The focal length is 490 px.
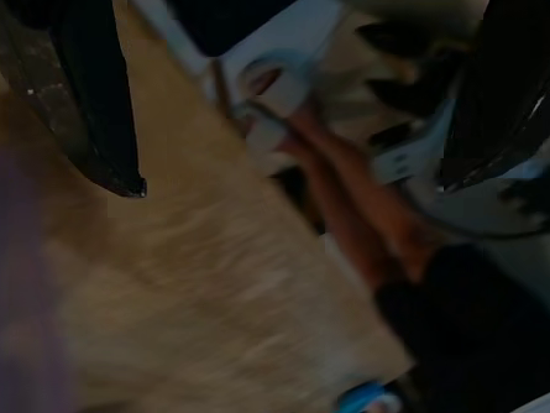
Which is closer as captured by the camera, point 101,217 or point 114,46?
point 114,46

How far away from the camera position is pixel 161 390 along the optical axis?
1.074 feet

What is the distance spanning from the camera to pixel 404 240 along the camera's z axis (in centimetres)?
102.8

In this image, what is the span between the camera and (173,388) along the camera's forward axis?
33.7 centimetres

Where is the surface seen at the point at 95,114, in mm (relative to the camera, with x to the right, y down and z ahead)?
(-29, -15, 80)

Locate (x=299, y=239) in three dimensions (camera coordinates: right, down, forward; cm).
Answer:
(1.2, 1.6, 24.5)

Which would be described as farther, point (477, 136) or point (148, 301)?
point (148, 301)

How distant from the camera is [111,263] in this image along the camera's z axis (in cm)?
19.6

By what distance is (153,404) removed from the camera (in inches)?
13.47

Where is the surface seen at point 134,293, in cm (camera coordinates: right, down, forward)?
(-6.5, 4.0, 22.1)

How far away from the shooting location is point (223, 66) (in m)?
1.109

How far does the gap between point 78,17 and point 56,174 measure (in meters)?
0.077

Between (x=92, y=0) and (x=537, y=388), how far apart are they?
104.8 centimetres

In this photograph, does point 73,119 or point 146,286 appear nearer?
point 73,119

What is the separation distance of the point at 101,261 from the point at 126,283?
25mm

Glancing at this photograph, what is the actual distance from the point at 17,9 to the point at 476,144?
0.265 feet

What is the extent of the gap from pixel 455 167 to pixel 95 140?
0.072 m

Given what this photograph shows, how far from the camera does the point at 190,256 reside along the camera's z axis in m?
0.220

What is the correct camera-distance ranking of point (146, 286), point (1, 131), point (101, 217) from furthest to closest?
point (146, 286), point (101, 217), point (1, 131)

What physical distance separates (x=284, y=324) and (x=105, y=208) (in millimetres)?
193

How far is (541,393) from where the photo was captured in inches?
35.69

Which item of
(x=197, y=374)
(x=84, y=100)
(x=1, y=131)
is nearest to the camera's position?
(x=84, y=100)

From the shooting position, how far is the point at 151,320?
0.248 metres
